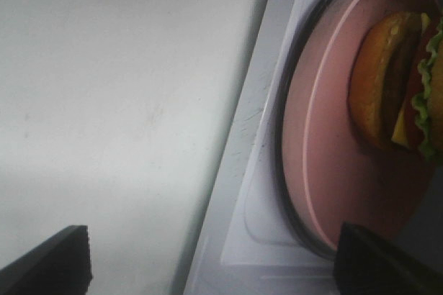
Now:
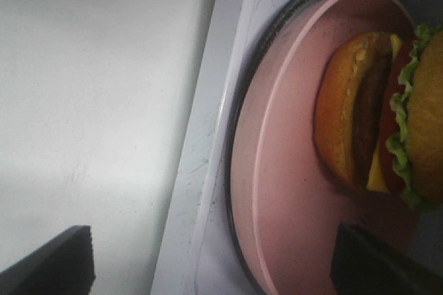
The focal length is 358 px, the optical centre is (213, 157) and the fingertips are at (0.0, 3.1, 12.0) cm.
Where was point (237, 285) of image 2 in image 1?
[275, 219]
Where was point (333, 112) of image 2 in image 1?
[367, 77]
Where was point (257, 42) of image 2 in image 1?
[311, 12]
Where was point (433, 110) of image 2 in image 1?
out of view
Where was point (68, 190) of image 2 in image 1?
[149, 126]
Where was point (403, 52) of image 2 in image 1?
[431, 27]
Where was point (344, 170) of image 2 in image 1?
[373, 127]
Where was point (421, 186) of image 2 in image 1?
[437, 139]
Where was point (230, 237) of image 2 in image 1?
[273, 178]
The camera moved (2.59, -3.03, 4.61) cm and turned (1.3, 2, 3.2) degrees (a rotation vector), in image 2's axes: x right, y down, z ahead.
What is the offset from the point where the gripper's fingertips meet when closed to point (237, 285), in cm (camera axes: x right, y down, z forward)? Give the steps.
In image 1: (275, 219)
Lens distortion: small
With the camera's turn undone = (275, 219) rotated by (-1.3, -2, -3.2) degrees = (266, 224)
Parallax in y = 224 - 285 = -61 px
Pixels from centre = 224 - 157 = 67 px
Depth = (focal length · move down - pixels from centre · move ahead) / parallax = (358 · (-3.03) - 67 · 4.61) / (-61) = (-1084.74 - 308.87) / (-61) = -1393.61 / (-61) = 22.8 cm
Right of the camera = (x - centre x) · depth / focal length = (237 - 213) · 22.8 / 358 = 1.5 cm
Down from the camera = (y - centre y) · depth / focal length = (285 - 157) · 22.8 / 358 = 8.2 cm
From the fingertips = (right, down, depth) - fingertips = (1.5, 8.2, 22.8) - (0.0, 3.1, 12.0) = (1.5, 5.1, 10.8) cm
Between the fingers? no
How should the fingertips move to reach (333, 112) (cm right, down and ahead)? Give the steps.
In image 1: (367, 77)
Lens distortion: small
With the camera's turn undone = (367, 77) rotated by (-1.3, -2, -3.2) degrees = (347, 79)
Parallax in y = 79 - 112 = -33 px
Pixels from centre = 79 - 157 = -78 px
Depth = (focal length · move down - pixels from centre · move ahead) / parallax = (358 · (-3.03) - (-78) · 4.61) / (-33) = (-1084.74 - (-359.58)) / (-33) = -725.16 / (-33) = 22.0 cm
Right of the camera = (x - centre x) · depth / focal length = (333 - 213) · 22.0 / 358 = 7.4 cm
Down from the camera = (y - centre y) · depth / focal length = (112 - 157) · 22.0 / 358 = -2.8 cm
From the fingertips = (right, down, depth) - fingertips = (7.4, -2.8, 22.0) - (0.0, 3.1, 12.0) = (7.4, -5.9, 10.0) cm
Between the fingers? no
